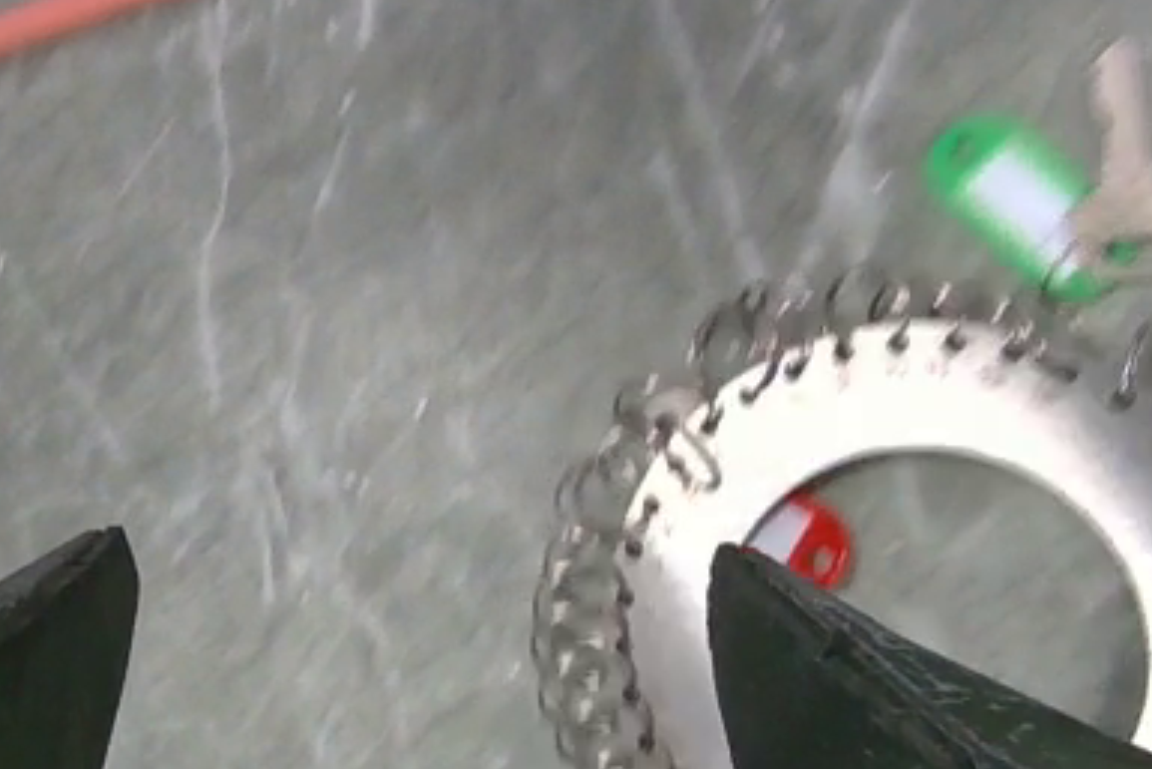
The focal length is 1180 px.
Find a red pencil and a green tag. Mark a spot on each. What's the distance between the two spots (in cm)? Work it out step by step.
Red pencil: pixel (88, 4), depth ≈ 33.3 cm
Green tag: pixel (1006, 184), depth ≈ 26.2 cm
Offset across the image ≈ 23.6 cm
Depth offset = 33.3 - 26.2 = 7.1 cm
Straight-line distance = √(offset across the image² + depth offset²) = √(23.6² + 7.1²) = 24.6 cm
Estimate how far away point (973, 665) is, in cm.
25.9
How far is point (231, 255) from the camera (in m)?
0.32
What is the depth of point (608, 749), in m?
0.28
